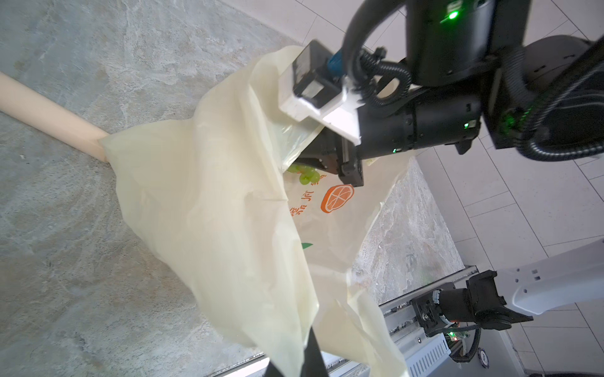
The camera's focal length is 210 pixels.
camera depth of the beige stick (cm) = 22.8
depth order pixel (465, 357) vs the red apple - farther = Can't see any red apple
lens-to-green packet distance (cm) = No green packet visible
